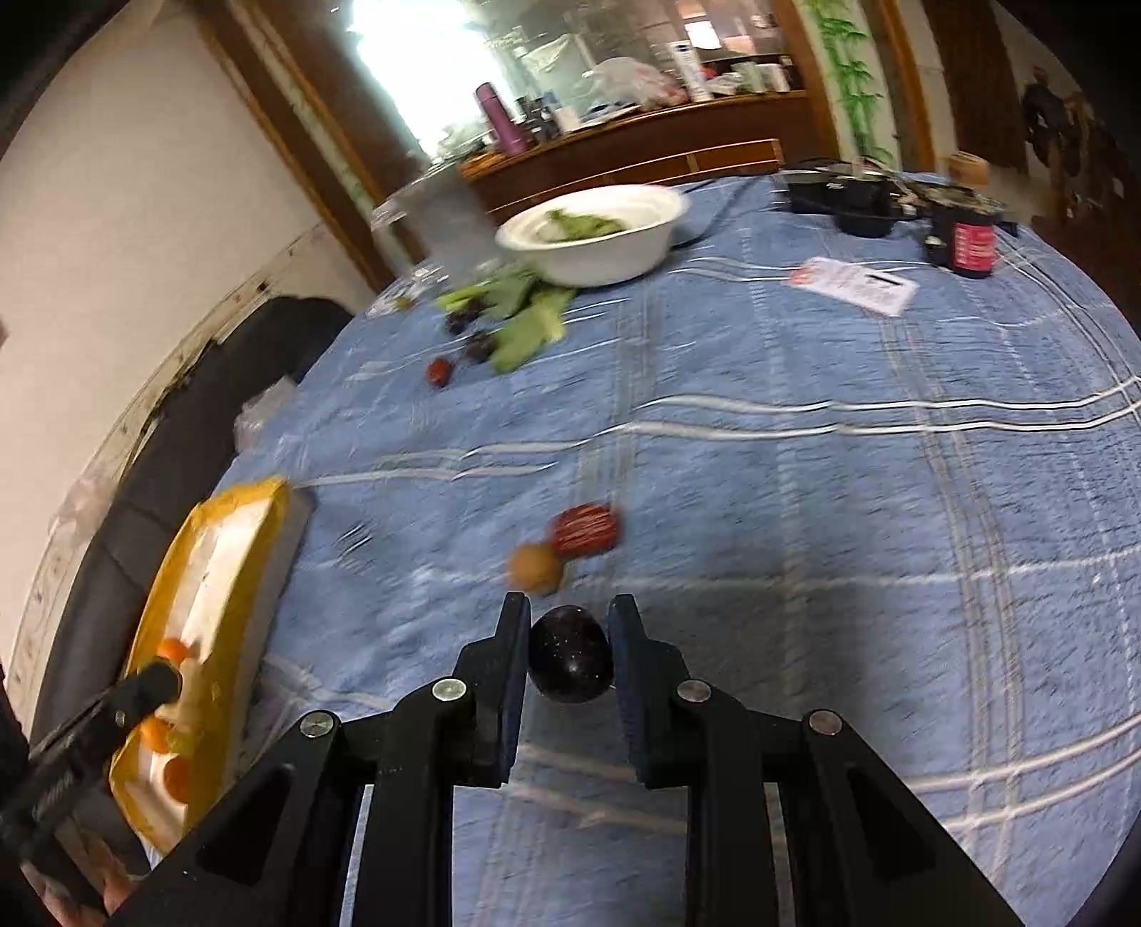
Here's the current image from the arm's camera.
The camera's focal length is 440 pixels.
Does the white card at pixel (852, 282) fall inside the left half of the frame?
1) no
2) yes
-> 1
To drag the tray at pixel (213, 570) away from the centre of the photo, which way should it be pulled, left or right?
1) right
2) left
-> 2
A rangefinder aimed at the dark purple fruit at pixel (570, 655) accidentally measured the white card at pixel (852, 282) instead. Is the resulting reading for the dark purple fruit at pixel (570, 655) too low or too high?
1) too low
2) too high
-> 2
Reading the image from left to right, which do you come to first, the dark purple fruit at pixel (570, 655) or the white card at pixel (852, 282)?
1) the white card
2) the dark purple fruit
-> 2
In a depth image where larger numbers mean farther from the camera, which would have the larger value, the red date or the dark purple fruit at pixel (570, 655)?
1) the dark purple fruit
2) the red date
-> 2
